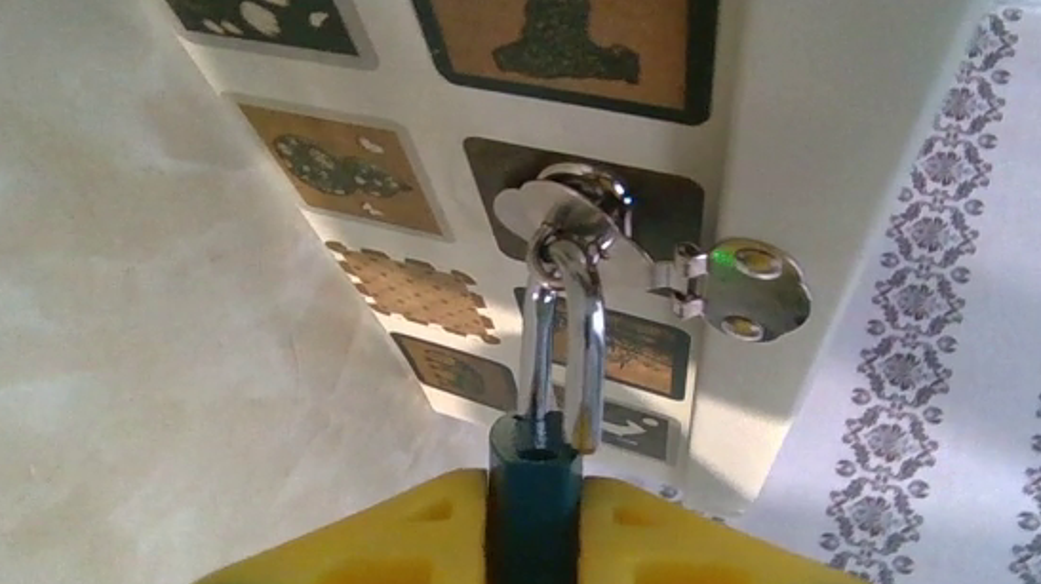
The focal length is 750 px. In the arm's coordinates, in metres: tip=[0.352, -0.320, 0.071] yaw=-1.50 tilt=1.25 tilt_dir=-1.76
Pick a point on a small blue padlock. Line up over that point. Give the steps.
Small blue padlock: pixel (535, 560)
Going straight down, the gripper lands at: (181, 399)
Gap right in the image ≈ -0.010 m (as if seen from straight overhead; perspective puts the point's pixel right of the landing spot)
Gap up in the image ≈ 0.009 m (as if seen from straight overhead; perspective puts the point's pixel below the landing spot)
Image right, in the arm's axes = (cos(yaw), sin(yaw)) = (cos(-1.50), sin(-1.50)) = (0.071, -0.997)
Image up, in the arm's axes = (-sin(yaw), cos(yaw)) = (0.997, 0.071)
Move = gap right · image right + gap up · image up = -0.010 · (0.071, -0.997) + 0.009 · (0.997, 0.071) = (0.008, 0.011) m
Target = tip + move = (0.352, -0.320) + (0.008, 0.011) = (0.360, -0.309) m
Distance to move = √(0.008² + 0.011²) = 0.014 m
Already lined up (within 0.02 m)? 0.014 < 0.02, so yes
